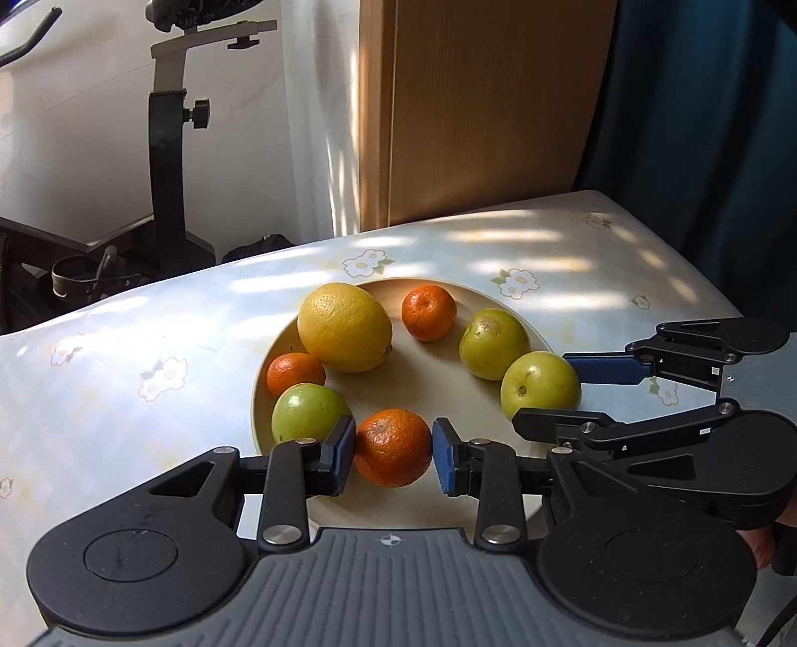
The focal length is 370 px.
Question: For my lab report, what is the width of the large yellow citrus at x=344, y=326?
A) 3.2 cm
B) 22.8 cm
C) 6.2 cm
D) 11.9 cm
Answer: C

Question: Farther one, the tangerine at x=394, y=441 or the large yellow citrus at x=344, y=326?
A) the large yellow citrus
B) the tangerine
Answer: A

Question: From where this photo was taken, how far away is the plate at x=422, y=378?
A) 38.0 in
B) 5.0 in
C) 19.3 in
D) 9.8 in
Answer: D

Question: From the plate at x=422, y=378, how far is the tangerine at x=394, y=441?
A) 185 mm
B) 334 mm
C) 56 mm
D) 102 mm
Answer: D

